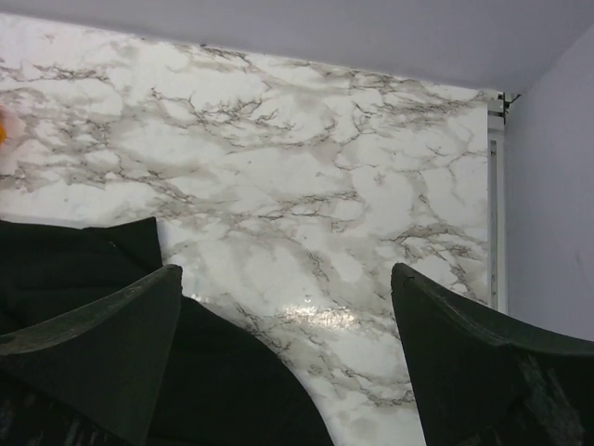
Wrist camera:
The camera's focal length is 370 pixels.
Query: What's the camera depth reading for the spot at [295, 69]?
Result: 0.507 metres
Query: Looking at this photo, what's the depth of the spot at [368, 22]?
Result: 0.441 metres
Query: How far does the camera sit from the spot at [159, 214]?
Result: 0.441 metres
Query: which of the spot at [329, 316] and the spot at [323, 102] does the camera see from farther away
Result: the spot at [323, 102]
